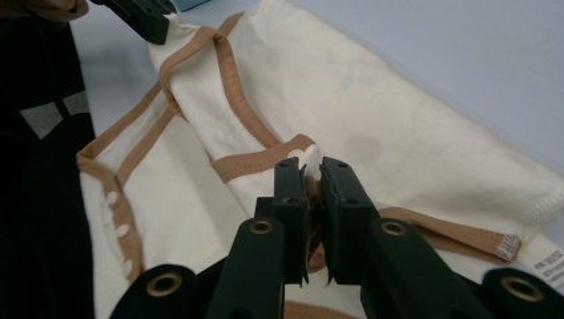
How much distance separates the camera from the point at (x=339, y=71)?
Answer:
around 20.5 cm
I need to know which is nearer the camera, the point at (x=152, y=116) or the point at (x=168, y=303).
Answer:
the point at (x=168, y=303)
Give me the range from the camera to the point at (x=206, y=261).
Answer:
around 16.9 cm
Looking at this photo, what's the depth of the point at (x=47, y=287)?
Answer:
around 22.6 cm
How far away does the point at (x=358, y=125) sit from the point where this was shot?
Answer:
around 18.5 cm
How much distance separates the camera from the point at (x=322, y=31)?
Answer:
around 22.6 cm
